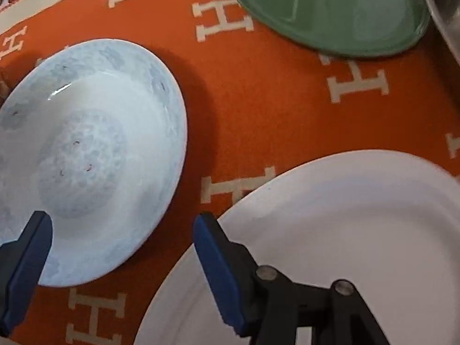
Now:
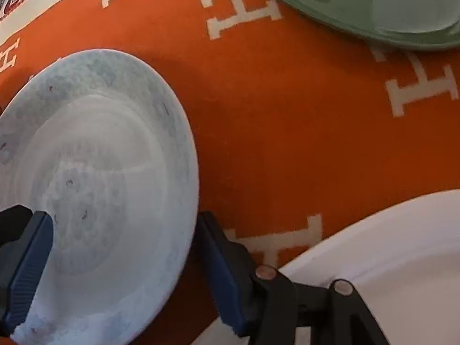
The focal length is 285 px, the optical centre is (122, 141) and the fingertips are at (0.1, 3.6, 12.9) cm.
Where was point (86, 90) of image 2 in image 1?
[95, 71]
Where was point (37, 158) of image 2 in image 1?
[46, 124]
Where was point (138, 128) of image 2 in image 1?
[139, 101]
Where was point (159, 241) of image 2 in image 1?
[152, 185]
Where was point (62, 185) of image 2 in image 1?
[69, 145]
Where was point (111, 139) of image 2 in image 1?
[115, 109]
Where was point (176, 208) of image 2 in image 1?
[166, 160]
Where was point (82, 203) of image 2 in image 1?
[87, 159]
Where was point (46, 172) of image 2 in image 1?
[54, 135]
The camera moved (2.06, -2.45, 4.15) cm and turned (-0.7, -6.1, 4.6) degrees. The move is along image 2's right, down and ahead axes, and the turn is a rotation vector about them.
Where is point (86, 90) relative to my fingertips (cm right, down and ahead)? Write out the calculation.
Same point in image 1: (95, 71)
Lens distortion: small
Corrected for the turn = (95, 71) rotated by (0.7, 6.1, -4.6) degrees = (120, 69)
Parallax in x = 120 − 86 = 34 px
Pixels from centre = 120 − 122 = -2 px
Depth = (focal length × move right − pixels from centre × move ahead) ÷ parallax = (285 × 2.06 − (-2) × 4.15) ÷ 34 = (587.1 − (-8.3)) ÷ 34 = 595.4 ÷ 34 = 17.5 cm
Right of the camera = (x − centre x) × depth ÷ focal length = (86 − 122) × 17.5 ÷ 285 = -2.2 cm
Down from the camera = (y − centre y) × depth ÷ focal length = (90 − 141) × 17.5 ÷ 285 = -3.1 cm
Offset = (right, down, depth) − fingertips = (-2.2, -3.1, 17.5) − (0.1, 3.6, 12.9) = (-2.3, -6.7, 4.6) cm
If I closed now, would that point be between the fingertips? no
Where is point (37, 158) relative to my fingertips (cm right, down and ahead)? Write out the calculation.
Same point in image 1: (46, 124)
Lens distortion: small
Corrected for the turn = (46, 124) rotated by (0.7, 6.1, -4.6) degrees = (76, 126)
Parallax in x = 76 − 37 = 39 px
Pixels from centre = 76 − 122 = -46 px
Depth = (focal length × move right − pixels from centre × move ahead) ÷ parallax = (285 × 2.06 − (-46) × 4.15) ÷ 39 = (587.1 − (-190.9)) ÷ 39 = 778 ÷ 39 = 19.9 cm
Right of the camera ≈ -6.2 cm
Down from the camera ≈ 1.2 cm
Offset = (right, down, depth) − fingertips = (-6.2, 1.2, 19.9) − (0.1, 3.6, 12.9) = (-6.3, -2.4, 7.0) cm
If I closed now, would that point be between the fingertips? no
